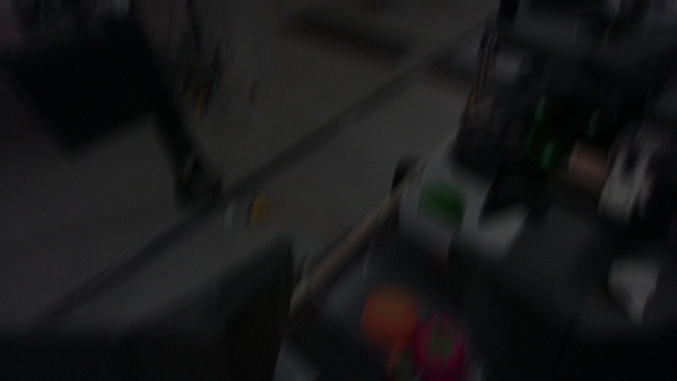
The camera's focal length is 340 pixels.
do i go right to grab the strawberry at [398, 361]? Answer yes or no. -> yes
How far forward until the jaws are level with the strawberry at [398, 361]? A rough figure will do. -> ~9 inches
